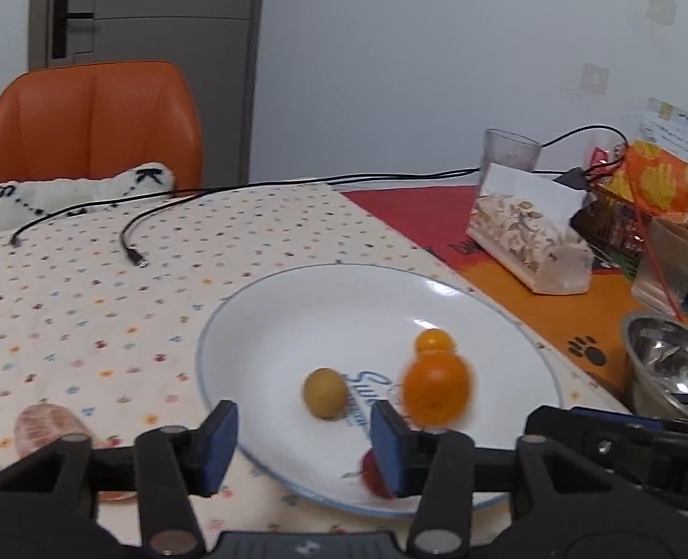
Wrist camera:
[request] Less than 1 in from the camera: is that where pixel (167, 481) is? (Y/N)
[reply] N
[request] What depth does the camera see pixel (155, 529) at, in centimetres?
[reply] roughly 5.9 cm
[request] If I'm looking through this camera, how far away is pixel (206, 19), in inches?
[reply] roughly 56.2 in
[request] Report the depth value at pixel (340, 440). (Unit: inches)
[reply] roughly 8.9 in
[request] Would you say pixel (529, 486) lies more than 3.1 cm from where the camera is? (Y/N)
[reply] Y
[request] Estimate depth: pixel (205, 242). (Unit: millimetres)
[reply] roughly 414 mm
